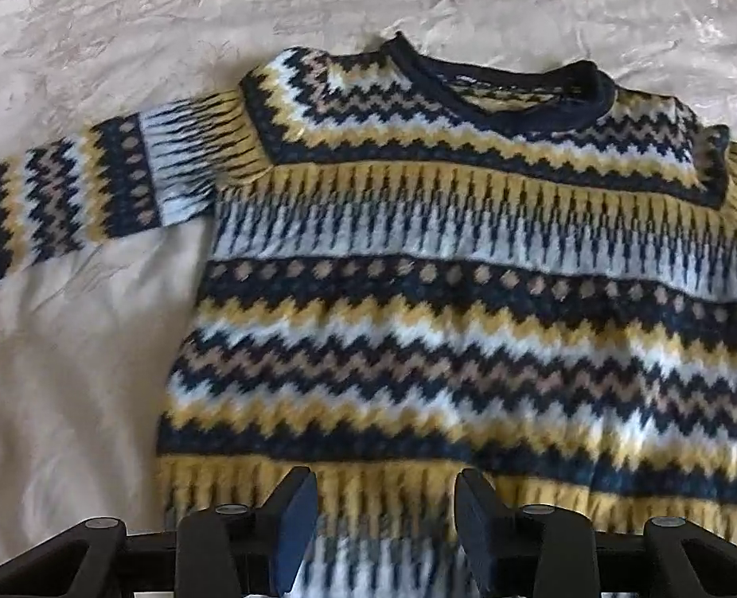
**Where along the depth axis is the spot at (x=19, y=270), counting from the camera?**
Somewhere near 384 millimeters.

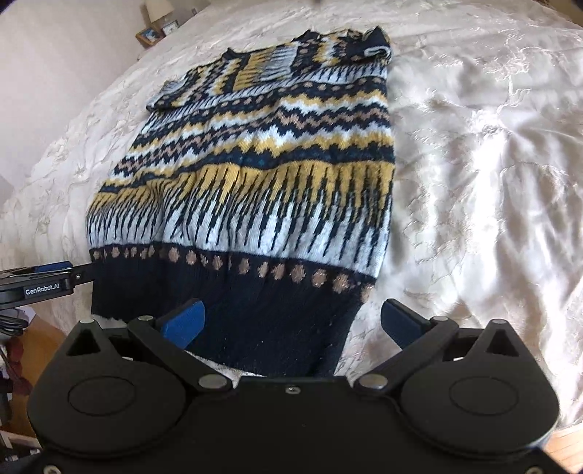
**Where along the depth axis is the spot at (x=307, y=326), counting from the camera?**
Somewhere near 178 millimeters.

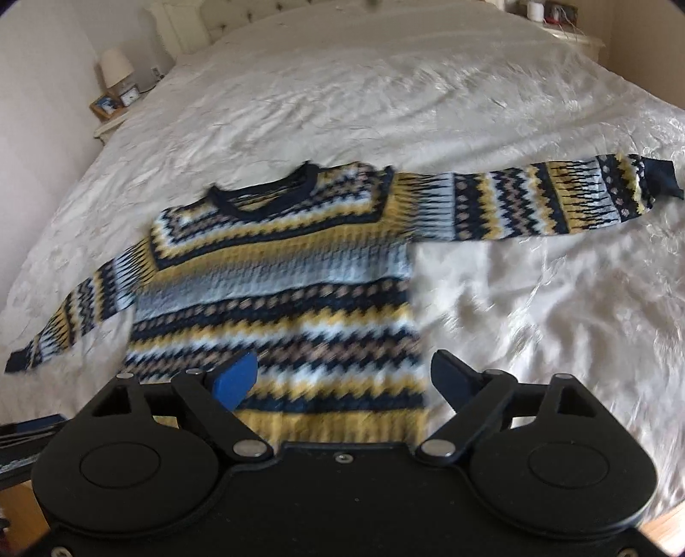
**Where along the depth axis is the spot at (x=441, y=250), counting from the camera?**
Somewhere near 349 millimeters.

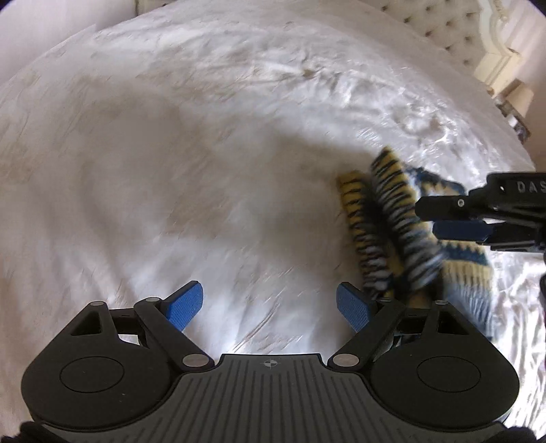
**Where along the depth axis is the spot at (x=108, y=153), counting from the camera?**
Somewhere near 201 millimeters.

